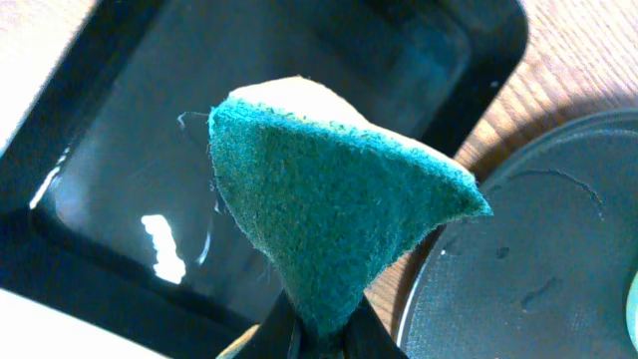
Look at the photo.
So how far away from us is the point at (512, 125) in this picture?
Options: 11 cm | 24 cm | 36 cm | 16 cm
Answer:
24 cm
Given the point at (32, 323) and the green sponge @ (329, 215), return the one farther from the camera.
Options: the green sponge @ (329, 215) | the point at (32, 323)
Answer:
the point at (32, 323)
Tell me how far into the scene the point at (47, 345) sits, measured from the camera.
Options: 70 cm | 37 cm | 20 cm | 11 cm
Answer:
20 cm
